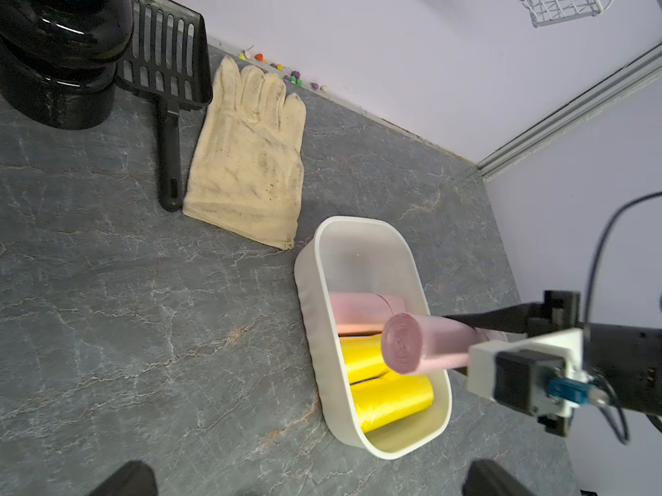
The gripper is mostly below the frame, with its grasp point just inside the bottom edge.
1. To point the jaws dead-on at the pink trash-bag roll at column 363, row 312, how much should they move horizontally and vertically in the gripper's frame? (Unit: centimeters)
7.1cm to the right; 10.6cm down
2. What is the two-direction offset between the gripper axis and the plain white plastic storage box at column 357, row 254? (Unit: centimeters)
7.7cm to the right; 8.0cm down
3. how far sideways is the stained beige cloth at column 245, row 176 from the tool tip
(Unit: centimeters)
6.8cm to the left
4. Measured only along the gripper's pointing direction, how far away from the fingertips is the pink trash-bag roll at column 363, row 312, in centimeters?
27.0cm
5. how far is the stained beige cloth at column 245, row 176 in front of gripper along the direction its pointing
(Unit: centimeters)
34.7cm
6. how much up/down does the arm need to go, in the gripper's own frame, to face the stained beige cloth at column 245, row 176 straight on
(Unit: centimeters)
2.4cm up
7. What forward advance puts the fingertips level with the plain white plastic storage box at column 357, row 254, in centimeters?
37.7cm
